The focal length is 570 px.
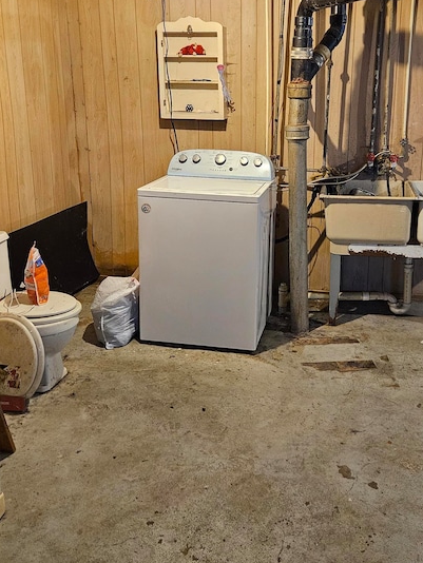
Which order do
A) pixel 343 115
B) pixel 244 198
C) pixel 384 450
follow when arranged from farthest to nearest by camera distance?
1. pixel 343 115
2. pixel 244 198
3. pixel 384 450

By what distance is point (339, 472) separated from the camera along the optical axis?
7.40 feet

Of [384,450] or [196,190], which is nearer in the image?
[384,450]

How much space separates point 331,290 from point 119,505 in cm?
194

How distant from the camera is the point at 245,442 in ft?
8.09

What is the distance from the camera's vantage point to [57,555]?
193 centimetres

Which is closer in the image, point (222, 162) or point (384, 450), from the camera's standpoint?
point (384, 450)

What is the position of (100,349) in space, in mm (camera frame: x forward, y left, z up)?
(3343, 627, -381)

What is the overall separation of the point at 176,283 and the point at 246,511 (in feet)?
4.68

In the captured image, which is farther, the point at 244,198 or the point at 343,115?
the point at 343,115

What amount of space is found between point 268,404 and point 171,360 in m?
0.69

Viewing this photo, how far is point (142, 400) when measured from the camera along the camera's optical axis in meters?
2.81

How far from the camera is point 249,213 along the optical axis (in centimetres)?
300

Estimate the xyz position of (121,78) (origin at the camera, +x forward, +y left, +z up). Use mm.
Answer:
(3888, 621, 1410)

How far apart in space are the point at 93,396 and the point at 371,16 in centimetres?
274

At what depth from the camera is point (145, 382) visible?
2.98 m

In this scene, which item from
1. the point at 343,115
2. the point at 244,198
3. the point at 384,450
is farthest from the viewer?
the point at 343,115

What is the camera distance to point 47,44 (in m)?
3.65

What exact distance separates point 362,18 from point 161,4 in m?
1.31

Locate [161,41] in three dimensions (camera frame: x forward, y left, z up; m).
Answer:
(3.67, 0.33, 1.59)

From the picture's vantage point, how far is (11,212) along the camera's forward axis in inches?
135

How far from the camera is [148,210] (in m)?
3.14

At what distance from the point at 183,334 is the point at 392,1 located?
2364mm
